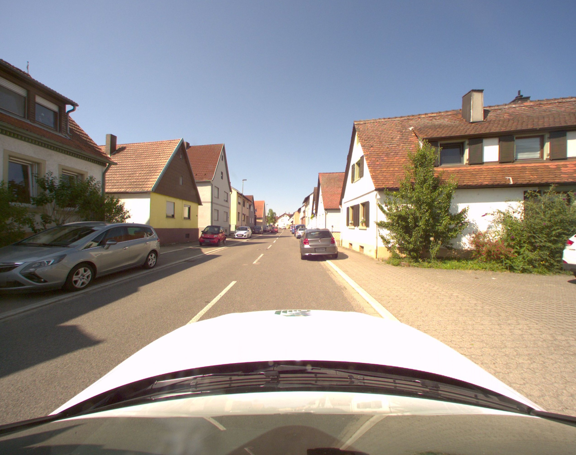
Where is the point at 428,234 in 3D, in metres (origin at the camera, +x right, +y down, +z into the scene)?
(5.52, 0.28, 8.62)

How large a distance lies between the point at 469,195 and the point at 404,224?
3141mm

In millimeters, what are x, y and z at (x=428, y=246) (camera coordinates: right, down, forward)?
(5618, 727, 8785)

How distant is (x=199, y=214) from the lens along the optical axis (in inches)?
997

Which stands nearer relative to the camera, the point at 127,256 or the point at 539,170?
the point at 127,256

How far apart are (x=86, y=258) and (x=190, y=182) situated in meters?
15.5

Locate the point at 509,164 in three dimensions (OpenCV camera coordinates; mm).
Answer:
(9272, -2623, 9152)

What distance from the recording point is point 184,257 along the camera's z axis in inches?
432

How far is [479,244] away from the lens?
784cm

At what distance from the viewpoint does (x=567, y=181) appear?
26.1 ft

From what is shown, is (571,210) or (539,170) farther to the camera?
(539,170)

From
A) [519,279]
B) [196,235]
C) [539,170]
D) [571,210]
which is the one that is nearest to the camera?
[519,279]

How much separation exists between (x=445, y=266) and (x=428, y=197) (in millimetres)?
2541

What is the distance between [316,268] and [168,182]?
13.9 metres

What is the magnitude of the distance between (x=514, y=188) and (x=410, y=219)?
448 cm

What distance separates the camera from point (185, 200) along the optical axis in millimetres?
19051

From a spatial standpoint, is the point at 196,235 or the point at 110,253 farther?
the point at 196,235

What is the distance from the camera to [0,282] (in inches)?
175

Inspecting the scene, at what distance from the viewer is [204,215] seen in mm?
25228

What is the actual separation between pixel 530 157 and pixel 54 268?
16.4 meters

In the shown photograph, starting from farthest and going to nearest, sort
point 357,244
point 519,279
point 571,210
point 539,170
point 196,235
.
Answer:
1. point 196,235
2. point 357,244
3. point 539,170
4. point 571,210
5. point 519,279

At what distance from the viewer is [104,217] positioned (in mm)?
9750

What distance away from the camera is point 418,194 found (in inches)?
329
